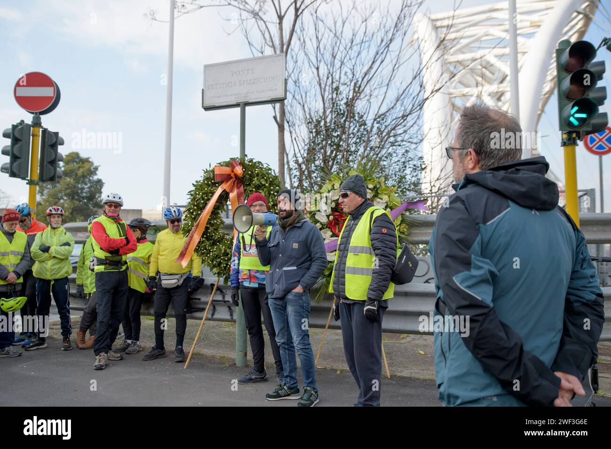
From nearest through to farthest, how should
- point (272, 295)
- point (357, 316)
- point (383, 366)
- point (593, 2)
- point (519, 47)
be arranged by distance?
point (357, 316) → point (272, 295) → point (383, 366) → point (593, 2) → point (519, 47)

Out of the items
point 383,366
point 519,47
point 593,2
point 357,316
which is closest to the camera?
point 357,316

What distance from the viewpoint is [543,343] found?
208 centimetres

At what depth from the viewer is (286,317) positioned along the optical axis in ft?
18.5

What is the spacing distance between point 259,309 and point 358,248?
6.34 feet

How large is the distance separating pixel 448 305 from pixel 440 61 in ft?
33.7

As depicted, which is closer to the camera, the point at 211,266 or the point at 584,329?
the point at 584,329

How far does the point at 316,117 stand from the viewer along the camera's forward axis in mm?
10469

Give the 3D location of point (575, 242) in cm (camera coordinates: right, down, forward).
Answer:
(126, 8, 234)

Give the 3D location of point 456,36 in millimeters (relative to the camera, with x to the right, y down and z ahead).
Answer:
(3447, -4291, 11469)

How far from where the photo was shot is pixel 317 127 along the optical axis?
10.3m

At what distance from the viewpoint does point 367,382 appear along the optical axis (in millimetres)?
4590

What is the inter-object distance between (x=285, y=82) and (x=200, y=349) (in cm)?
427

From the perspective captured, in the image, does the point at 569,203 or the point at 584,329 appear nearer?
the point at 584,329

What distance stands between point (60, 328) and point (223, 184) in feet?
16.7

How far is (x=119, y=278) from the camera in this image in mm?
7168

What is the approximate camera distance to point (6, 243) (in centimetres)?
772

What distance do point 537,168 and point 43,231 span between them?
26.1ft

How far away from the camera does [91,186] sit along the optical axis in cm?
4503

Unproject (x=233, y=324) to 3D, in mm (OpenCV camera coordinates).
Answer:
(-1480, 2058, 10352)

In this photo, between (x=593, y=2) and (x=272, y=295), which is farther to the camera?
(x=593, y=2)

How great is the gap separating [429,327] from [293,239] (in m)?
1.97

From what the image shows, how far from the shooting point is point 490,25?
82.6ft
